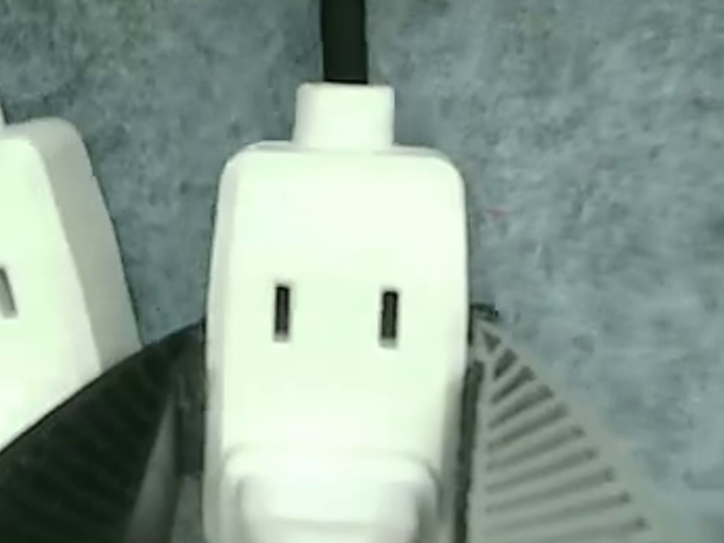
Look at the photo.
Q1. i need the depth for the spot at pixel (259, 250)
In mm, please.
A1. approximately 106 mm

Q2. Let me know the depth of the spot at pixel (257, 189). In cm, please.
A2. approximately 10.6 cm

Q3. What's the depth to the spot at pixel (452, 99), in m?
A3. approximately 0.119 m

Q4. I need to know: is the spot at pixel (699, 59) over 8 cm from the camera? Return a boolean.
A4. true

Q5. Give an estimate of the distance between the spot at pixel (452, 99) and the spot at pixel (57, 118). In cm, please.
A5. approximately 4.9 cm

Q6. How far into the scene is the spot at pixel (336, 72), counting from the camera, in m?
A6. approximately 0.110 m

